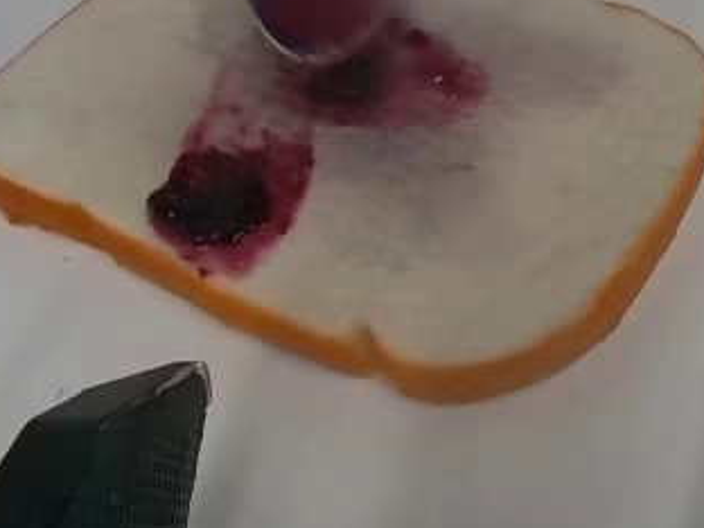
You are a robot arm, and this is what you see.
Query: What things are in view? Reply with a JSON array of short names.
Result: ["bread slice", "dark purple spread", "rounded metal utensil", "black gripper finger", "white surface"]
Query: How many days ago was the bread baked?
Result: I can't tell from the photo when the bread was baked.
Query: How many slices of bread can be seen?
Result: There is one slice of bread.
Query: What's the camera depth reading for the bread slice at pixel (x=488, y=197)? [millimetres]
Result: 170mm
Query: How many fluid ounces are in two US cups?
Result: Two US cups hold 16 US fluid ounces.
